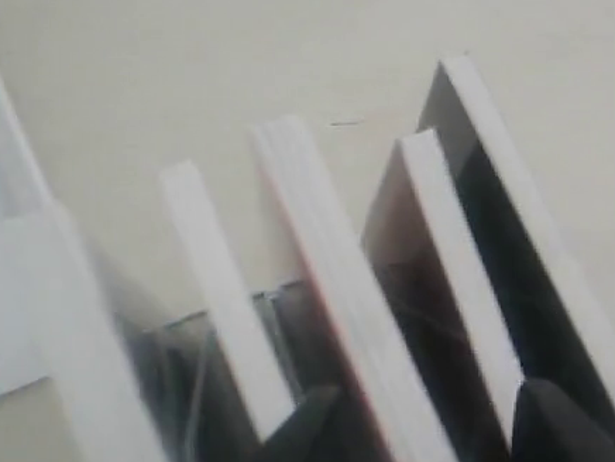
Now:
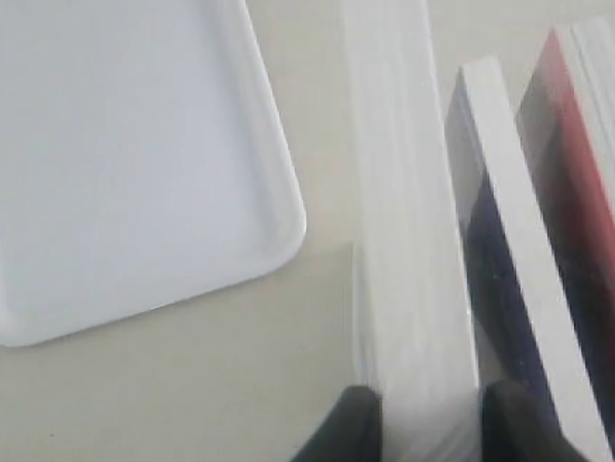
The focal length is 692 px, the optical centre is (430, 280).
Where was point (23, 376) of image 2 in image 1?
out of view
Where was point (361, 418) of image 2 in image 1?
on the gripper
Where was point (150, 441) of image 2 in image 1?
out of view
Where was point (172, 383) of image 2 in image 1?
out of view
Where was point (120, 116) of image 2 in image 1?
out of view
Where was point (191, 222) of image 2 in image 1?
out of view
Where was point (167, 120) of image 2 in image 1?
out of view
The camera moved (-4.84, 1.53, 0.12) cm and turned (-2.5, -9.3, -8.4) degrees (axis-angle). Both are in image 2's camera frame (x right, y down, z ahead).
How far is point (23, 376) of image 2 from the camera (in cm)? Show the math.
Same point in image 1: out of view, so can't triangulate
Depth by eye ≈ 39.8 cm
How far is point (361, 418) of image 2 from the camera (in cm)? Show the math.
Same point in image 1: it moves with the camera, so can't triangulate
Depth by eye ≈ 10.0 cm
